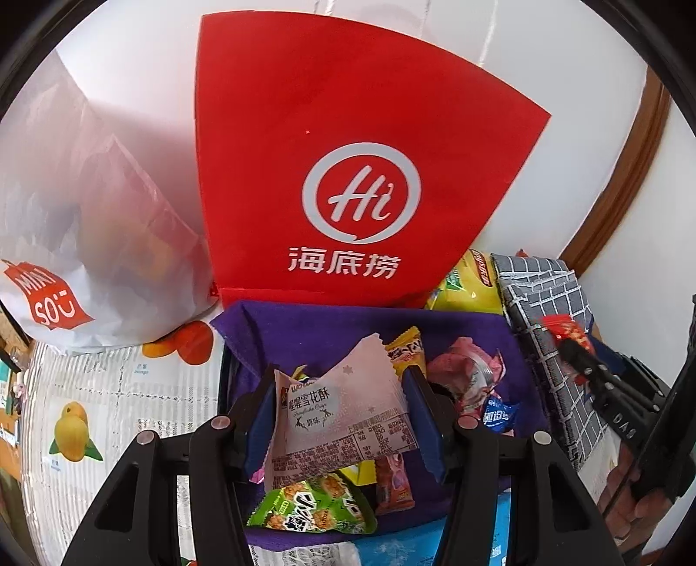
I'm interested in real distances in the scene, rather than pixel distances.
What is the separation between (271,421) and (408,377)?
5.7cm

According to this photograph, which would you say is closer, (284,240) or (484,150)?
(484,150)

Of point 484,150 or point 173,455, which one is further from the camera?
point 484,150

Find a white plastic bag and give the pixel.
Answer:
(65, 243)

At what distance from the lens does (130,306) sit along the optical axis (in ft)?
0.548

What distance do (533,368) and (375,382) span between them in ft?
0.989

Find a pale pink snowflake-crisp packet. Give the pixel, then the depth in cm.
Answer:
(343, 409), 10.1 cm

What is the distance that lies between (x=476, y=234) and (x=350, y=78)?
0.548 feet

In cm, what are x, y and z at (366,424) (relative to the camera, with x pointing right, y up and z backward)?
(0.9, -4.7, -9.7)

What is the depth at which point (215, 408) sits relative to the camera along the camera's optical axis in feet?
0.683

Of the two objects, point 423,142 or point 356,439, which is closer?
point 356,439

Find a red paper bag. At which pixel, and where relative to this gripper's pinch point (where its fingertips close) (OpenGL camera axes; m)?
(348,173), offset (0.003, 0.118, -0.029)

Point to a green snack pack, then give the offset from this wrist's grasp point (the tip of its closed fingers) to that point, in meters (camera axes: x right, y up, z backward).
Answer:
[311,507], offset (-0.020, -0.096, -0.003)

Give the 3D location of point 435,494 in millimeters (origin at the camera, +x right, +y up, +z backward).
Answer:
(86, -178, -190)

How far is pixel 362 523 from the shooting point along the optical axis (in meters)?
0.138

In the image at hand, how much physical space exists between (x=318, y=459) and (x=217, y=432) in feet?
0.144

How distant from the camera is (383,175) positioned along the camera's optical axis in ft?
0.535

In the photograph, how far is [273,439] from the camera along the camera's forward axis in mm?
100

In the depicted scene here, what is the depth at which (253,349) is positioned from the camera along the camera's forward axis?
233 mm

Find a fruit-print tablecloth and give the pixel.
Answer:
(108, 405)

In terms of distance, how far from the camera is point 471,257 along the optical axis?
1.154 ft

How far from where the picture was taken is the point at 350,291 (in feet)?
0.839

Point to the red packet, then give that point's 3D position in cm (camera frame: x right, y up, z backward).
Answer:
(565, 328), at (19.1, -2.2, -17.0)
